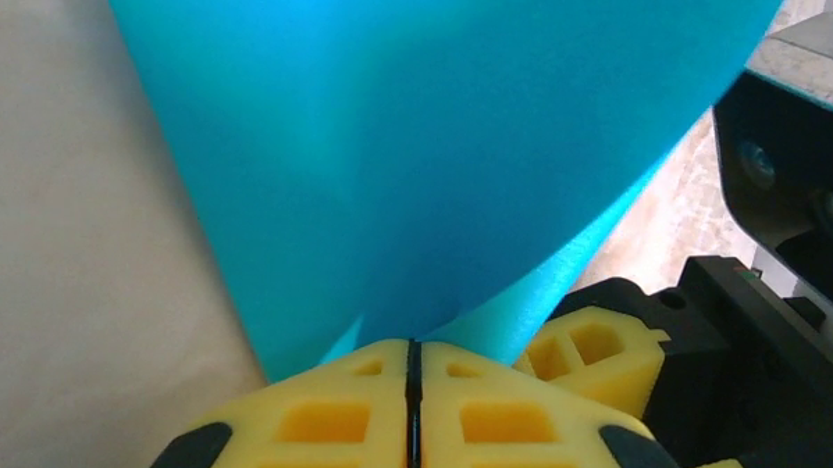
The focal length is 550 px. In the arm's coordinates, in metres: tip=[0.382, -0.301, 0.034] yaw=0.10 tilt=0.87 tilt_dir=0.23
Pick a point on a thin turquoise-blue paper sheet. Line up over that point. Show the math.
Thin turquoise-blue paper sheet: pixel (313, 60)
Spot straight below the gripper: (348, 328)
Offset right in the image ≈ -0.011 m
Offset up in the image ≈ 0.053 m
Image right, in the arm's axes = (cos(yaw), sin(yaw)) = (cos(0.10), sin(0.10)) = (0.995, 0.100)
Image up, in the arm's axes = (-sin(yaw), cos(yaw)) = (-0.100, 0.995)
Move = offset right × image right + offset up × image up = -0.011 × (0.995, 0.100) + 0.053 × (-0.100, 0.995) = (-0.016, 0.052) m
Target = tip + move = (0.382, -0.301) + (-0.016, 0.052) = (0.366, -0.249) m
Length of the move = √((-0.016)² + 0.052²) = 0.054 m
Already lined up (within 0.02 m)? 0.054 ≥ 0.02, so no
